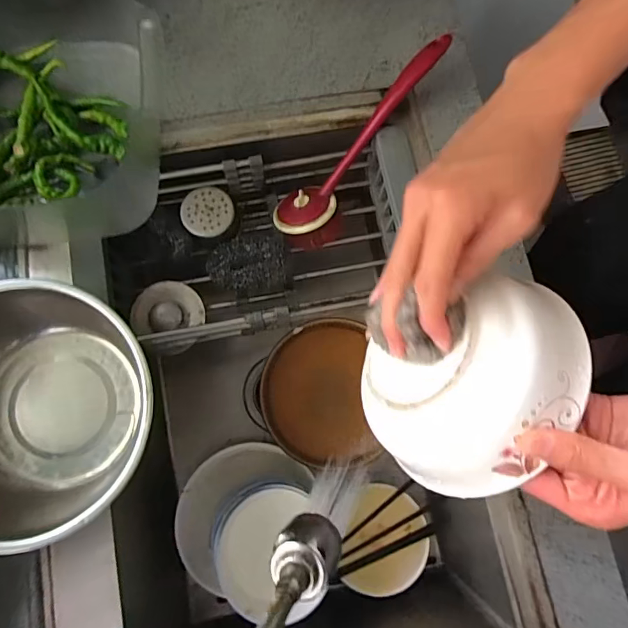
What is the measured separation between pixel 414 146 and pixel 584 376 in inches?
13.21

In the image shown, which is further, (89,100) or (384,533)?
(384,533)

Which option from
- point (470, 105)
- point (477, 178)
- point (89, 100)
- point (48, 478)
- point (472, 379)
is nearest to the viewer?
point (477, 178)

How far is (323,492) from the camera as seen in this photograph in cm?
50.9

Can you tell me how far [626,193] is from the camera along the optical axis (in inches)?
21.93

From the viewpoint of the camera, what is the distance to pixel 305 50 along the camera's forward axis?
1.754 ft

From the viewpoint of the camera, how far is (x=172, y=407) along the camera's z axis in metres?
0.68

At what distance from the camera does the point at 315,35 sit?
538 mm

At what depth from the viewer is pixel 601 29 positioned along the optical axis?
0.25 meters

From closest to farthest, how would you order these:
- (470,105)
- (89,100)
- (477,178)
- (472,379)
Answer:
(477,178)
(472,379)
(89,100)
(470,105)

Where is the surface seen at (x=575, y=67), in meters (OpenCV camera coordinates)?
(0.145, -0.137, 0.255)

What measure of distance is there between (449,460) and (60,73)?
53.9 centimetres

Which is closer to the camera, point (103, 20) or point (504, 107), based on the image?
point (504, 107)

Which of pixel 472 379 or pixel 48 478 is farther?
pixel 48 478

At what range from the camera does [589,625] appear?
0.43 m

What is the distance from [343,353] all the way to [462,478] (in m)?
0.29

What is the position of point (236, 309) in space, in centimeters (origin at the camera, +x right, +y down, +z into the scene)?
(-9.2, -0.5, 54.9)

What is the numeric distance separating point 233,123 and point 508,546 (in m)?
0.52

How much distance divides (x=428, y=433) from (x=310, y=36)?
0.48 metres

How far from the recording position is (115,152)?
471 mm

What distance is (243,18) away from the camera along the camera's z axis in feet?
1.76

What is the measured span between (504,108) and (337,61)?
12.88 inches

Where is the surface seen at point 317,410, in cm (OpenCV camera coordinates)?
(0.4, 11.9, 56.2)
